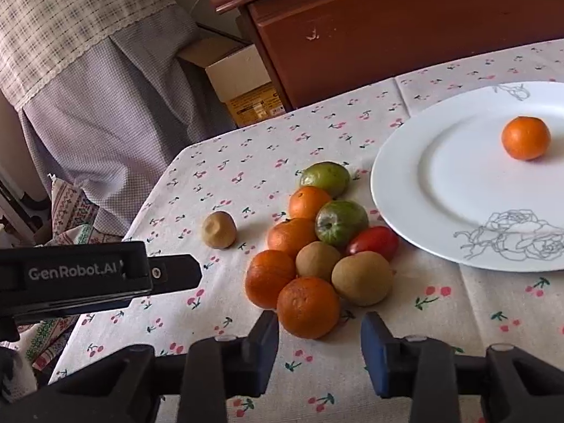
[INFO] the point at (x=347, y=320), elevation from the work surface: 0.0cm
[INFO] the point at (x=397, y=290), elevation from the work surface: 0.0cm
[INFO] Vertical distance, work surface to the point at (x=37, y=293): 10.9cm
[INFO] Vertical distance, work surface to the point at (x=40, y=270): 11.3cm
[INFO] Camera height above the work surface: 15.4cm
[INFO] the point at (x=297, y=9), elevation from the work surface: 10.7cm
